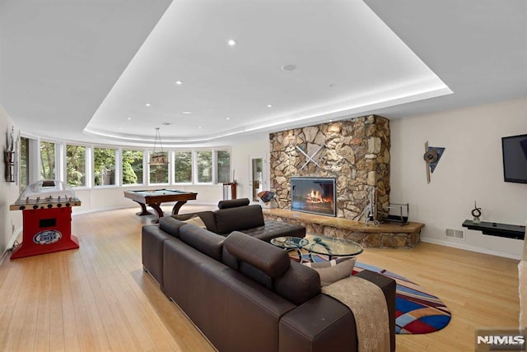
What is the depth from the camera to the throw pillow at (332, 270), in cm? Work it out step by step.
Edges: (303, 264), (355, 258)
Actual span across the line of sight ≈ 36.7 cm
Span in the image = sqrt((355 - 303)^2 + (264 - 258)^2) = 52 px
Focal length ≈ 250 px
Distance from the camera = focal length * actual span / span in the image = 250 * 36.7 / 52 = 176.4 cm
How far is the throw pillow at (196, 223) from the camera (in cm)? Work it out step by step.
Edges: (184, 220), (206, 228)
Actual span across the line of sight ≈ 33.4 cm
Span in the image = sqrt((206 - 184)^2 + (228 - 220)^2) = 23 px
Distance from the camera = focal length * actual span / span in the image = 250 * 33.4 / 23 = 363.0 cm
